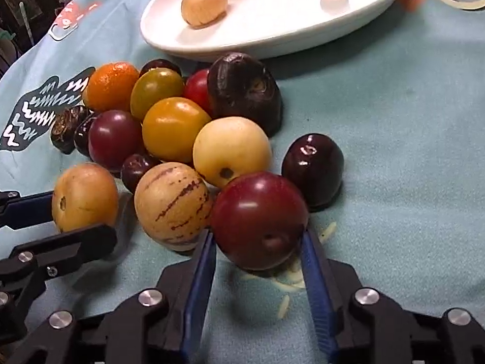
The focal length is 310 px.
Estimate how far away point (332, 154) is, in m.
0.13
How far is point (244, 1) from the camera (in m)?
0.28
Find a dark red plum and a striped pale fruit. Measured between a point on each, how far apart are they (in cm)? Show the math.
Dark red plum: pixel (259, 219), depth ≈ 11.1 cm
Striped pale fruit: pixel (173, 206), depth ≈ 12.6 cm
Offset across the image ≈ 3.6 cm
Depth offset = 12.6 - 11.1 = 1.5 cm
Total distance = √(offset across the image² + depth offset²) = √(3.6² + 1.5²) = 3.9 cm
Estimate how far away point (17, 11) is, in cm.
127.5
